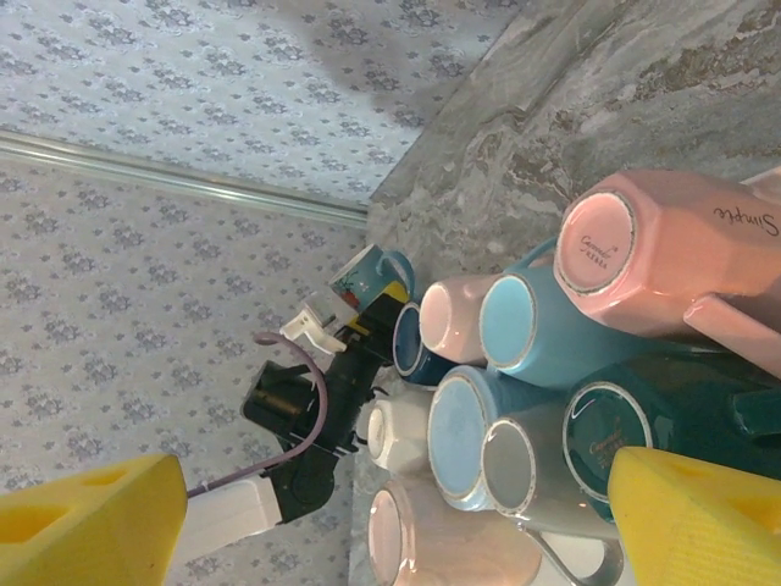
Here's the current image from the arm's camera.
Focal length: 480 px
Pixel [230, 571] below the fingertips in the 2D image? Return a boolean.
True

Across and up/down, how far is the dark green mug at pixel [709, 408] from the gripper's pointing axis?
Right: 114mm, then down: 38mm

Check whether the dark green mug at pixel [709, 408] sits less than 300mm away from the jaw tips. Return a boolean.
True

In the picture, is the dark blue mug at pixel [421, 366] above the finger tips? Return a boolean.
True

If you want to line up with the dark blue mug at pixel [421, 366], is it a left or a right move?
Right

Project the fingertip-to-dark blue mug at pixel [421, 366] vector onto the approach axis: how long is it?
About 288mm

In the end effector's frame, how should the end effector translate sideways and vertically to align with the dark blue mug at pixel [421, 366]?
Right: 26mm, then down: 169mm

